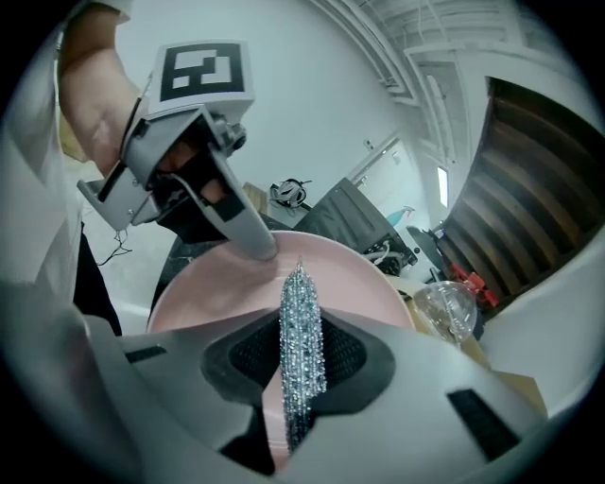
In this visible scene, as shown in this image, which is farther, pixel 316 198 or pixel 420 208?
pixel 420 208

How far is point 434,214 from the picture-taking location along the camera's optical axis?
10.514 ft

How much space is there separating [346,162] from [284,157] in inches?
37.98

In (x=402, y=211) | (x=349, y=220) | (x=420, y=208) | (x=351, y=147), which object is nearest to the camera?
(x=349, y=220)

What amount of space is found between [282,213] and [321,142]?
115.9cm

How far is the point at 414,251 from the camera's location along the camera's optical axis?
1021mm

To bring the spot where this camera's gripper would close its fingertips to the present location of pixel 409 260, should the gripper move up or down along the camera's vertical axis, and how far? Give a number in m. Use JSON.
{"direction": "down", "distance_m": 0.108}

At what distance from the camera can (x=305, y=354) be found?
0.07 m

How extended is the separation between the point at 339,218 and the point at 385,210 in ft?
8.80

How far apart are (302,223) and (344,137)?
5.338ft

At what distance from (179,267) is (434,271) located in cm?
113.2

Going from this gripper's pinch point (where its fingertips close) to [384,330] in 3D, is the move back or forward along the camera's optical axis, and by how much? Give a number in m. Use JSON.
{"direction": "back", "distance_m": 0.042}

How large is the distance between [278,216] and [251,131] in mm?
1172

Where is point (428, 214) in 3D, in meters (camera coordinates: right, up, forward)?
(3.505, 0.691, 3.197)

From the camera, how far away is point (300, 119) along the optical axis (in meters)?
1.51

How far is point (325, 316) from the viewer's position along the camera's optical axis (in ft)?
0.29

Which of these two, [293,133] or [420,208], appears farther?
[420,208]

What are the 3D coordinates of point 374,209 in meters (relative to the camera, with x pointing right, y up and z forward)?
(0.338, 0.139, 0.624)

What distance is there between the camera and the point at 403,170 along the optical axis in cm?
221.9

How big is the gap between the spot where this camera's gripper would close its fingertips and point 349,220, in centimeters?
68.5

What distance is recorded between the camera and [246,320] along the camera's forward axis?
3.03 inches

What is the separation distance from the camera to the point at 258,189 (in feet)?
6.71

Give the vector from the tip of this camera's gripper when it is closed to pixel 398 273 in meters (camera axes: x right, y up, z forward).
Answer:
(0.685, -0.194, 0.783)

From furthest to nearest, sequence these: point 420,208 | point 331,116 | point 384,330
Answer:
point 420,208
point 331,116
point 384,330

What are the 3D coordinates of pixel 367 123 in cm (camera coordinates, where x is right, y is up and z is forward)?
(92.6, 166.4, 162.1)

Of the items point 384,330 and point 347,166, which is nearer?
point 384,330

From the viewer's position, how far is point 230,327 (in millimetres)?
67
